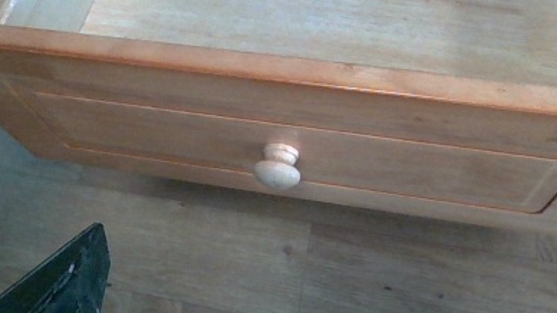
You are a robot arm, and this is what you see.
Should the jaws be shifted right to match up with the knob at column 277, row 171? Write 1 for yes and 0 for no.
0
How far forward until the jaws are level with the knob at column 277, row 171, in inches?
6.6
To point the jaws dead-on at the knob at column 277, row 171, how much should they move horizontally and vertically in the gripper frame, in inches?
0.5 left; 4.2 down
